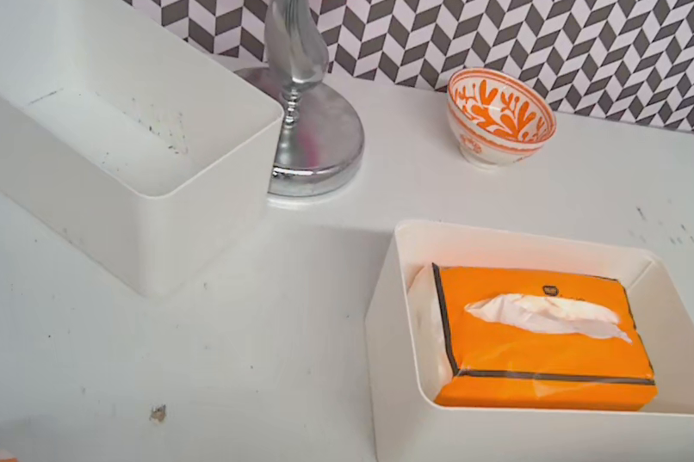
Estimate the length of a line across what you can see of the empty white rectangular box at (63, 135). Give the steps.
Physical span ≈ 16.6 cm
Opposite edges: (16, 202), (148, 17)
Span in pixels = √((148 - 16)² + (202 - 17)²) = 227 px
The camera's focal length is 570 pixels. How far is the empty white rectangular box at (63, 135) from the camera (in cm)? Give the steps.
Depth = focal length × physical span / span in pixels = 570 × 16.6 / 227 = 41.7 cm
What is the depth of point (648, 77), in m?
0.75
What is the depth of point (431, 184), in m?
0.57
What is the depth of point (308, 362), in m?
0.41
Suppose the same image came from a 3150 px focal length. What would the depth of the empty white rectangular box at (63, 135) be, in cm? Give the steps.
Depth = focal length × physical span / span in pixels = 3150 × 16.6 / 227 = 230.4 cm
